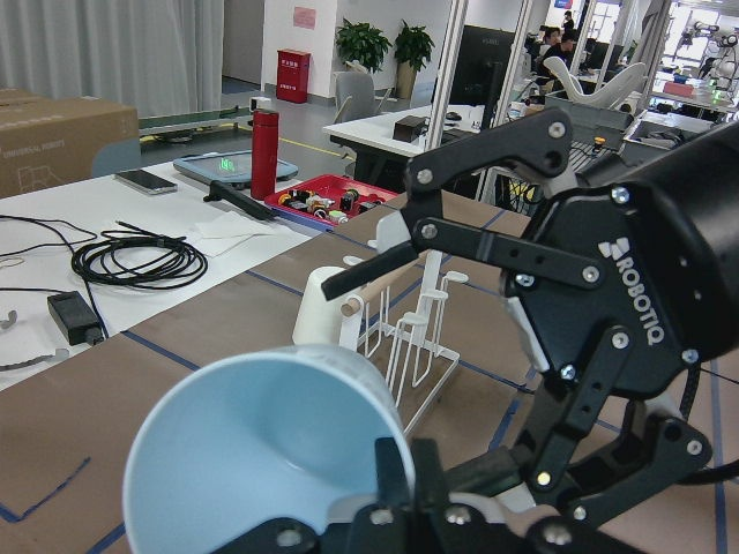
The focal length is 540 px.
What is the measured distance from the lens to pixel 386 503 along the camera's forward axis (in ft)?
0.392

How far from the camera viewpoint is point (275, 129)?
1.326m

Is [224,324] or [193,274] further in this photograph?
[193,274]

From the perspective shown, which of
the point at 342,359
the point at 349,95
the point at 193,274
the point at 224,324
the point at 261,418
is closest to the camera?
the point at 342,359

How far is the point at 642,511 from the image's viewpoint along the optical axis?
0.561m

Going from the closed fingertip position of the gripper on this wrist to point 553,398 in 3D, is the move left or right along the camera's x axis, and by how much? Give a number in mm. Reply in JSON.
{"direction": "right", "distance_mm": 55}

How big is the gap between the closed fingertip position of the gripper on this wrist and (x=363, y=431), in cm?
4.7

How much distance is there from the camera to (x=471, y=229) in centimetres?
18.8

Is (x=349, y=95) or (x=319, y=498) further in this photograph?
(x=349, y=95)

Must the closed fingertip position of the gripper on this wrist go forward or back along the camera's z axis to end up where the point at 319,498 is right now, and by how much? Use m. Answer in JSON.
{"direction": "forward", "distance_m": 0.042}

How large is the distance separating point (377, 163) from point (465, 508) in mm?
2146

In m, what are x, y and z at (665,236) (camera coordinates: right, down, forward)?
(0.097, -0.014, 0.176)

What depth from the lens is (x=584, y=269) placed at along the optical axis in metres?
0.187

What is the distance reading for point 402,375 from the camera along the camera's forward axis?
0.640 m

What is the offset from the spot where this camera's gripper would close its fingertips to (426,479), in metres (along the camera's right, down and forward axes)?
(0.001, -0.008, -0.028)

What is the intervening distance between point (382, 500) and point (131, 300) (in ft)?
2.876

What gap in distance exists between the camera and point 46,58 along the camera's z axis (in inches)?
130.99

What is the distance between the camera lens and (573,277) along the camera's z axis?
187mm

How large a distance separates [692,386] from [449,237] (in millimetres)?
140

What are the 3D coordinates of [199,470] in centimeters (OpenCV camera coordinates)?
(-5.8, 6.4, 17.8)

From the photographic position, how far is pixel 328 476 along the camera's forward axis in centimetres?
20.8

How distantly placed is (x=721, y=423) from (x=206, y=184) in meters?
1.229

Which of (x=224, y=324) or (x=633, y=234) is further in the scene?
(x=224, y=324)

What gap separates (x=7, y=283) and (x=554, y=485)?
3.190ft

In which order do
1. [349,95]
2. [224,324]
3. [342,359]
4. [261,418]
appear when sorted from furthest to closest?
[349,95] > [224,324] > [261,418] > [342,359]

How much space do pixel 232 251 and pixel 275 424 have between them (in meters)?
0.949

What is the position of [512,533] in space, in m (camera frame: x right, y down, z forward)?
(0.030, 0.054, 0.114)
